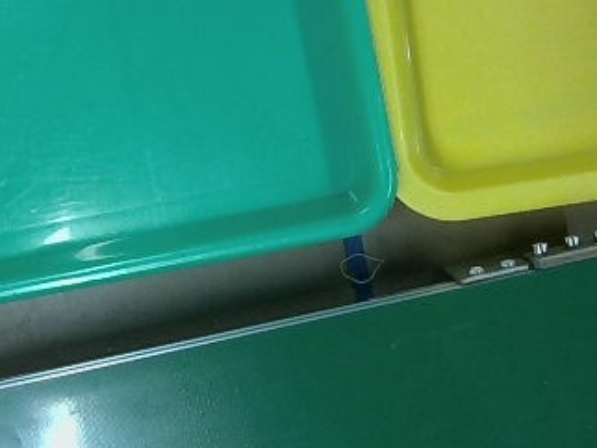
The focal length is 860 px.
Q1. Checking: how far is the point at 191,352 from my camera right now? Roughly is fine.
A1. I'd say 39 cm.

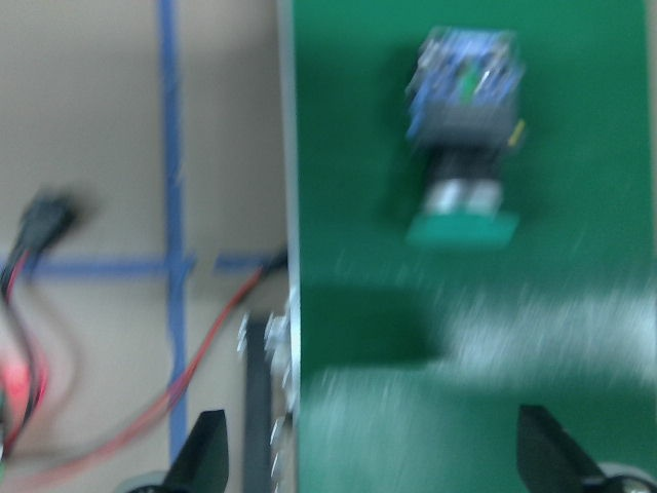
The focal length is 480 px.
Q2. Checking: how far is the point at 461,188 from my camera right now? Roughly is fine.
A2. I'd say 18 cm.

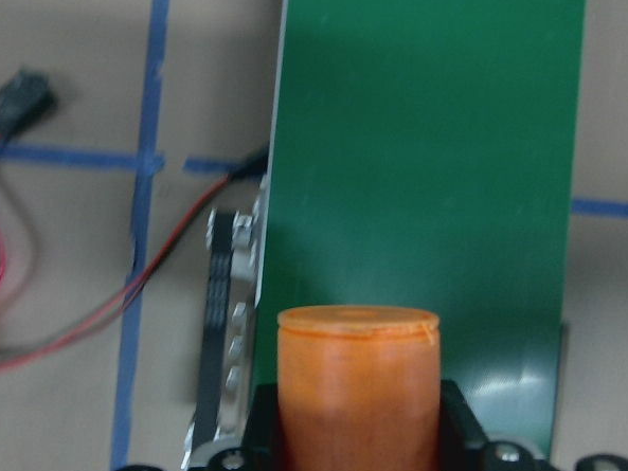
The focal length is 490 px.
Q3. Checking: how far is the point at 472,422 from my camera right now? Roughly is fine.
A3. I'd say 13 cm.

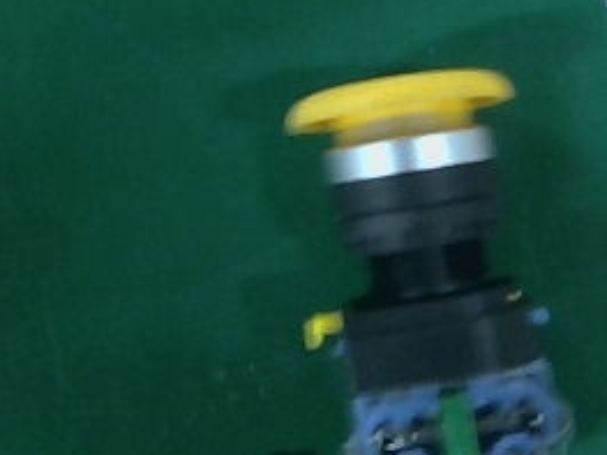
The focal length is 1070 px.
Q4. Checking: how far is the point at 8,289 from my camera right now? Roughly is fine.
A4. I'd say 20 cm.

